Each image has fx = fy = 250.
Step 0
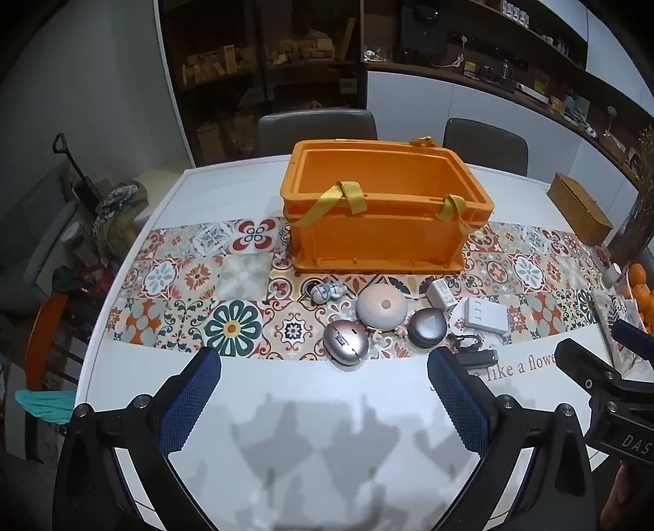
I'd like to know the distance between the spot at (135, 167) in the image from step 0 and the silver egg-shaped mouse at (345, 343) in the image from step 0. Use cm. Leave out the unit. 189.2
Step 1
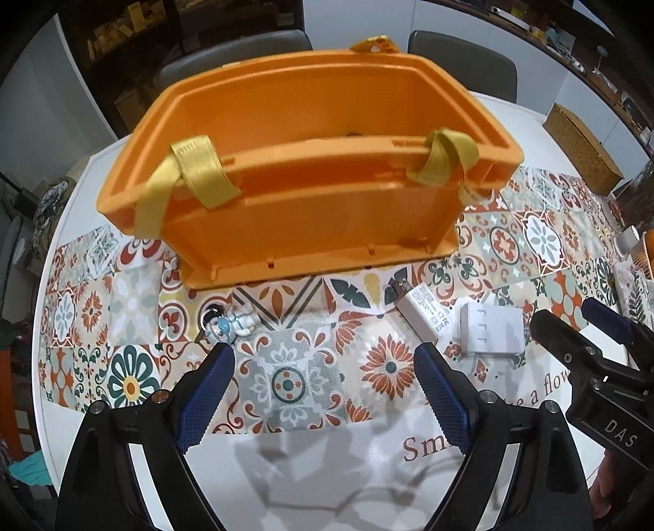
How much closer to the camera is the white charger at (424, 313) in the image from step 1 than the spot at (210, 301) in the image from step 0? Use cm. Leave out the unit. 18.7
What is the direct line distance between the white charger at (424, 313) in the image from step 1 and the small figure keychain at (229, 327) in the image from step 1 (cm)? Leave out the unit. 16.2
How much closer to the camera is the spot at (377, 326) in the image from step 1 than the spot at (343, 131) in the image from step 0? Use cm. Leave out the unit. 45.0
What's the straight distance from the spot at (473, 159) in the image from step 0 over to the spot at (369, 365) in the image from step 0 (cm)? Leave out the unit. 74.6
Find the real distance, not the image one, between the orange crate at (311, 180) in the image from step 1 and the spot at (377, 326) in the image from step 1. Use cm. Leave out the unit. 14.6
